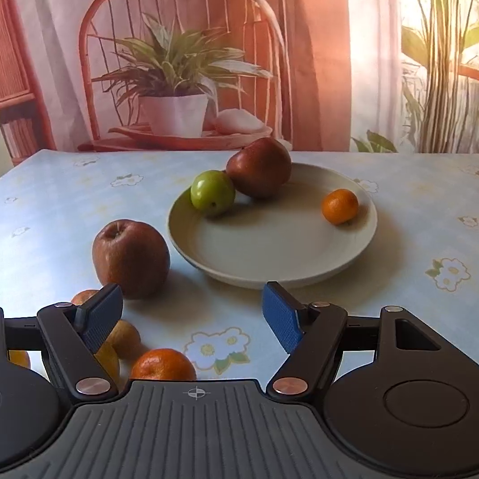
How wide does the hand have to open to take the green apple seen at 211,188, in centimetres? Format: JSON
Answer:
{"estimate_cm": 4}
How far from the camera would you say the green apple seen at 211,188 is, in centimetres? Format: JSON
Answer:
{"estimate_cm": 33}
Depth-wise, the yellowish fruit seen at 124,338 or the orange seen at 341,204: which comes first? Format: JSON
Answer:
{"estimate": "yellowish fruit"}
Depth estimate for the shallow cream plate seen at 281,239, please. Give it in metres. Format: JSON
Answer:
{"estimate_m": 0.30}
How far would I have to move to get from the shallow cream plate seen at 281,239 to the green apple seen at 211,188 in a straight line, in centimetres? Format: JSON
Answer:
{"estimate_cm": 8}
